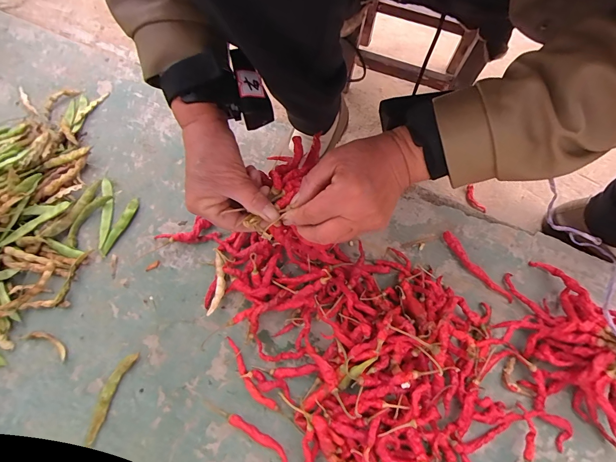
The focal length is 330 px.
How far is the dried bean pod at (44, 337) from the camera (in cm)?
43.4
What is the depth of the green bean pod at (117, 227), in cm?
48.6
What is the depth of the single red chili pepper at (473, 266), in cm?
44.8
